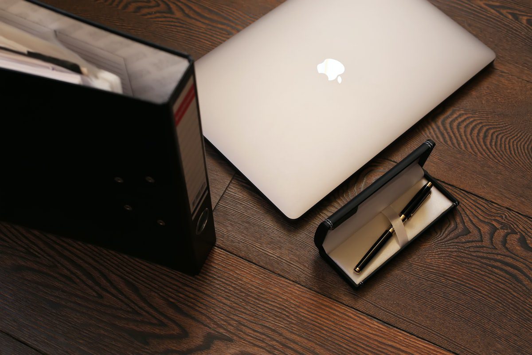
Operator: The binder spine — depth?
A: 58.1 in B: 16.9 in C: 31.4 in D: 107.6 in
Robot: C: 31.4 in
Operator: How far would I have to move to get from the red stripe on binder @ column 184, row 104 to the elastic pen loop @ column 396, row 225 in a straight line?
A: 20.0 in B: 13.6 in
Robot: B: 13.6 in
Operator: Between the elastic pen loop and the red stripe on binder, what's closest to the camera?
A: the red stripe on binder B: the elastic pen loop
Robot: A: the red stripe on binder
